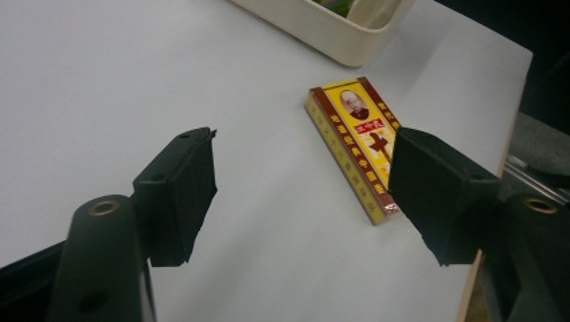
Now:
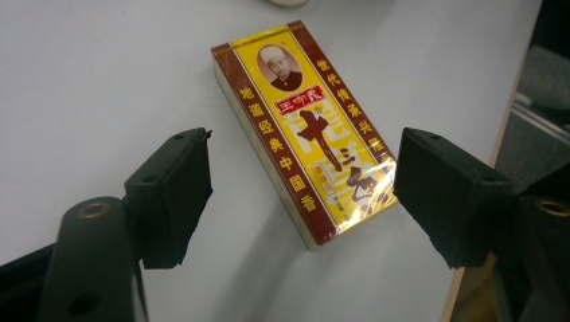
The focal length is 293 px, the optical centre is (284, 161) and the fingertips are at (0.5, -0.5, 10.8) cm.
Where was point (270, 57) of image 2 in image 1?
[348, 97]
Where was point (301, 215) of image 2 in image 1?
[374, 196]
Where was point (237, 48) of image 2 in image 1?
[326, 90]
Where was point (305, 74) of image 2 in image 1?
[371, 110]
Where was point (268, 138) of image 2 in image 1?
[350, 147]
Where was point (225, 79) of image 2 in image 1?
[318, 109]
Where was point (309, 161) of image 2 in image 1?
[378, 164]
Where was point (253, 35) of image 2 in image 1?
[336, 83]
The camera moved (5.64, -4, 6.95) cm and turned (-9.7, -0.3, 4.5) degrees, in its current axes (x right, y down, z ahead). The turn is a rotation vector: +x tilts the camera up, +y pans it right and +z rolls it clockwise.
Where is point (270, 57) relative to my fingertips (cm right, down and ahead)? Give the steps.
Same point in image 1: (348, 97)
Lens distortion: small
Corrected for the turn = (348, 97) rotated by (9.7, 0.3, -4.5) degrees = (346, 37)
Disparity in x = 346 - 270 = 76 px
Pixels from centre = 346 - 284 = 62 px
Depth = (focal length * move right - pixels from centre * move ahead) / disparity = (293 * 5.64 - 62 * 6.95) / 76 = (1652.52 - 430.9) / 76 = 1221.62 / 76 = 16.1 cm
Right of the camera = (x - centre x) * depth / focal length = (270 - 284) * 16.1 / 293 = -0.8 cm
Down from the camera = (y - centre y) * depth / focal length = (57 - 161) * 16.1 / 293 = -5.7 cm
Offset = (right, down, depth) - fingertips = (-0.8, -5.7, 16.1) - (0.5, -0.5, 10.8) = (-1.3, -5.2, 5.3) cm
Between the fingers? no
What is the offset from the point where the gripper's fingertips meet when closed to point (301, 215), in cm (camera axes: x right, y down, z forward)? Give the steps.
Same point in image 1: (374, 196)
Lens distortion: small
Corrected for the turn = (374, 196) rotated by (9.7, 0.3, -4.5) degrees = (376, 139)
Disparity in y = 139 - 215 = -76 px
Pixels from centre = 139 - 161 = -22 px
Depth = (focal length * move down - pixels from centre * move ahead) / disparity = (293 * (-4) - (-22) * 6.95) / (-76) = (-1172 - (-152.9)) / (-76) = -1019.1 / (-76) = 13.4 cm
Right of the camera = (x - centre x) * depth / focal length = (301 - 284) * 13.4 / 293 = 0.8 cm
Down from the camera = (y - centre y) * depth / focal length = (215 - 161) * 13.4 / 293 = 2.5 cm
Offset = (right, down, depth) - fingertips = (0.8, 2.5, 13.4) - (0.5, -0.5, 10.8) = (0.3, 3.0, 2.6) cm
Between the fingers? no
